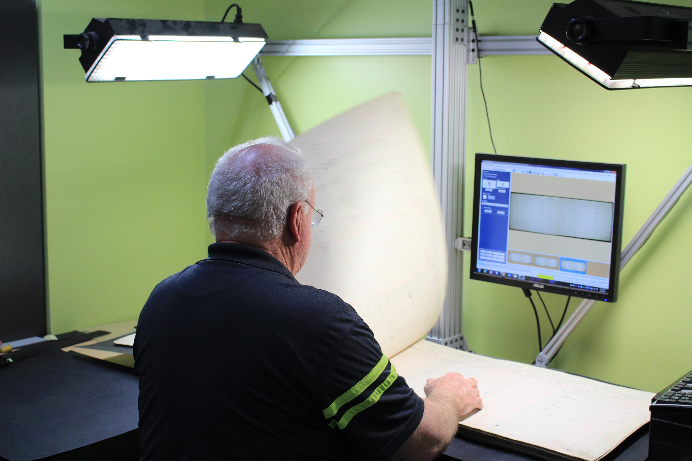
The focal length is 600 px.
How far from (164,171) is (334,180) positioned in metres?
1.38

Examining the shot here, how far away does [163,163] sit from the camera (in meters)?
2.41

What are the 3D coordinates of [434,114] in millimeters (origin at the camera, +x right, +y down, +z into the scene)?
(248, -325, 1688)

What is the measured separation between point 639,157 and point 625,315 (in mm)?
422

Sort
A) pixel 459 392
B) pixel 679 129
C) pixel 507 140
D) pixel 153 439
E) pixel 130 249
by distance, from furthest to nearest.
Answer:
pixel 130 249, pixel 507 140, pixel 679 129, pixel 459 392, pixel 153 439

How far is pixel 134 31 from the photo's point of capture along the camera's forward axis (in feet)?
5.10

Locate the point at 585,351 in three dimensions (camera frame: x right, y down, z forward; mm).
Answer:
(681, 342, 1712)

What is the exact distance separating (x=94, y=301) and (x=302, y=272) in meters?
1.29

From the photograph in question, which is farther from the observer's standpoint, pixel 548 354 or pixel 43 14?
pixel 43 14

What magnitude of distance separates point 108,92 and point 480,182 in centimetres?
139

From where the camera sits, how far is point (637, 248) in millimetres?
1535

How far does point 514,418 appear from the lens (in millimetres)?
1214

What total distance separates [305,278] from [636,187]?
3.06ft

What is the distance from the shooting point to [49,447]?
48.4 inches

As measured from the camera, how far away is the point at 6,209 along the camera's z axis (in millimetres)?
1930

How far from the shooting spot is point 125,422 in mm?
1352

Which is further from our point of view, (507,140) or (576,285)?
(507,140)

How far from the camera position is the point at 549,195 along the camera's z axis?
1.52 m

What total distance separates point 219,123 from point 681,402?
201 cm

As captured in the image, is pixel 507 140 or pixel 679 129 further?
pixel 507 140

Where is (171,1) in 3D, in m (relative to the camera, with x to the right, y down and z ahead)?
(-0.68, -0.90, 2.37)

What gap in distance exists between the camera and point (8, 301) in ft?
6.46

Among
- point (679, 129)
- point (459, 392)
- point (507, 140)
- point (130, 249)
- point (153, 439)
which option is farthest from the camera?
point (130, 249)
